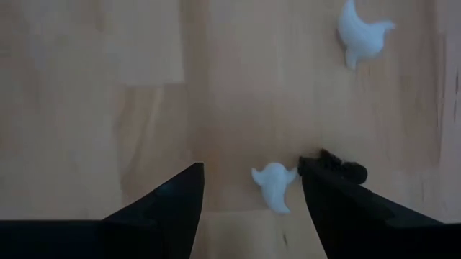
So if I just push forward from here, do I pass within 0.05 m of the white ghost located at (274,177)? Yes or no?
Yes.
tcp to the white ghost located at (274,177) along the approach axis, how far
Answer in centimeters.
Approximately 2.4 cm.
